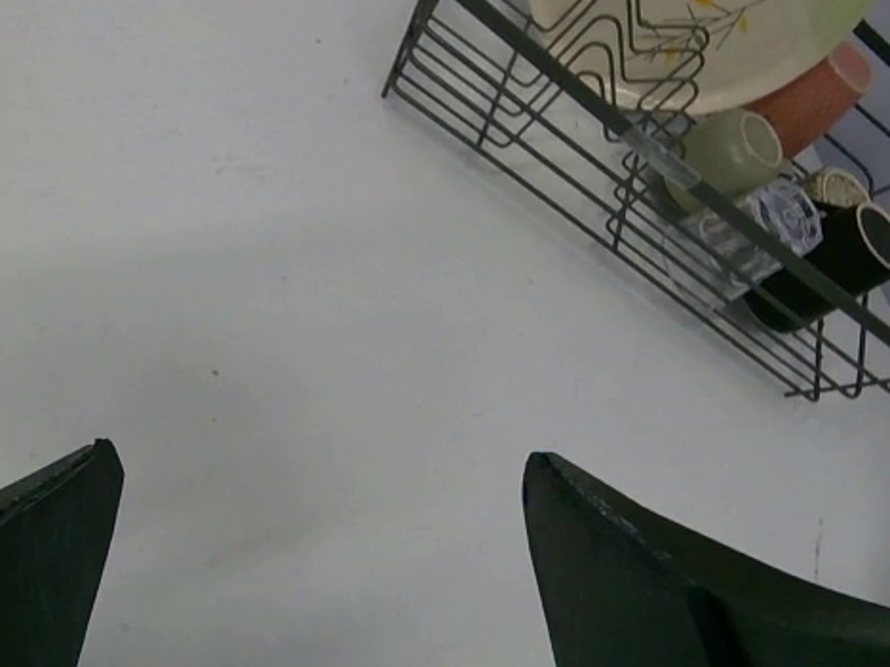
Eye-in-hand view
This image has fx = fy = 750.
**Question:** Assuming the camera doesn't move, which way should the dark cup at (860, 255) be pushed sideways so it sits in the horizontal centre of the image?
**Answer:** left

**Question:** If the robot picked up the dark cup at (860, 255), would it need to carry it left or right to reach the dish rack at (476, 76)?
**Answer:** left

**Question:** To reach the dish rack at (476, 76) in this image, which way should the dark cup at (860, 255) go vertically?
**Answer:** up

